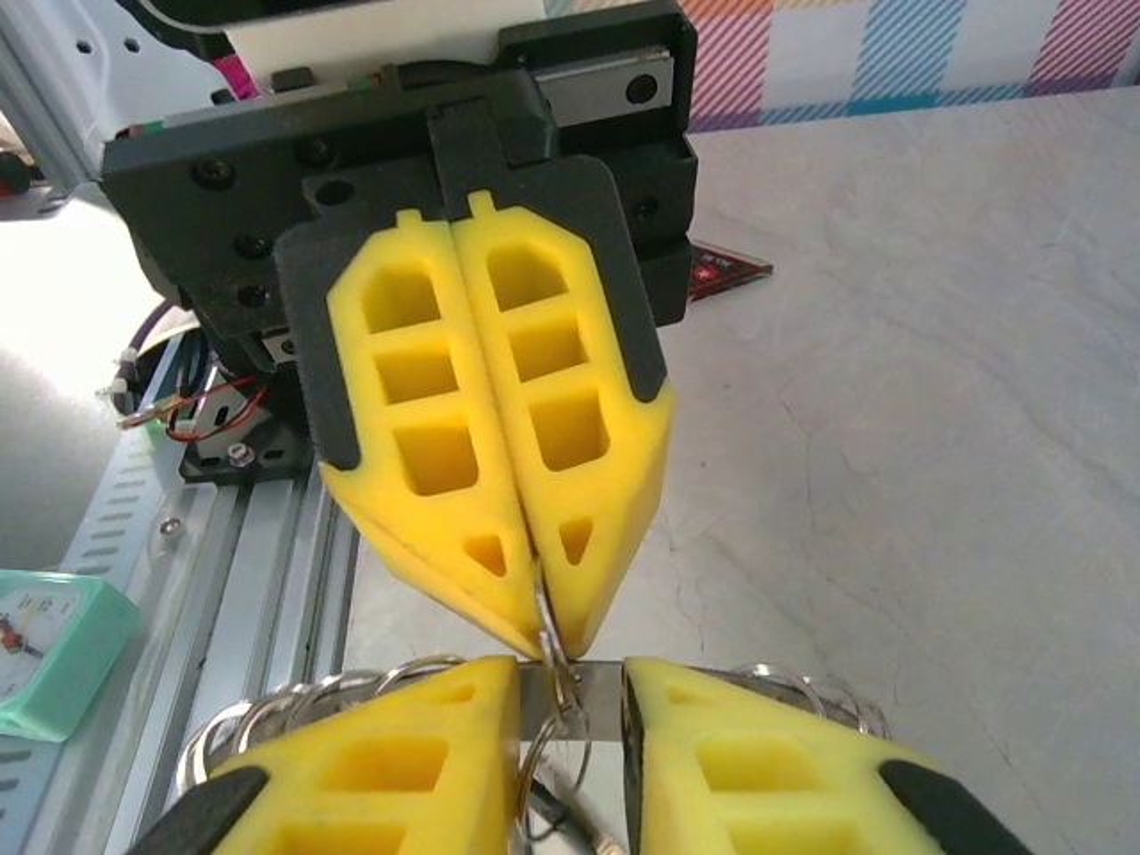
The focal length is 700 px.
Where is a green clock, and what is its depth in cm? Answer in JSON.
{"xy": [65, 624], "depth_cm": 28.4}
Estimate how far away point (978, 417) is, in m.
0.367
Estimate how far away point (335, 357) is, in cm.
9.8
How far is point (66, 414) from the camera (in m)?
0.421
